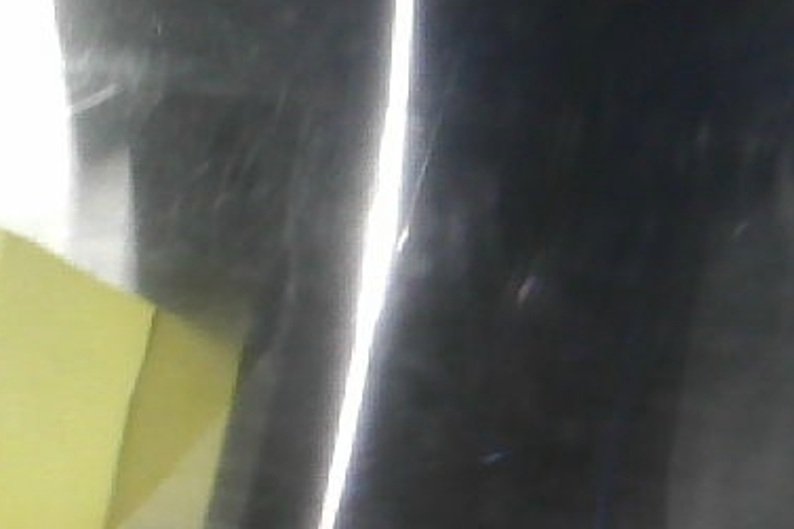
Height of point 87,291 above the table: 0.032 metres
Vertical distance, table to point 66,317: 0.037 metres
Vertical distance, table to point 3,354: 0.054 metres
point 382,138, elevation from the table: 0.000 metres
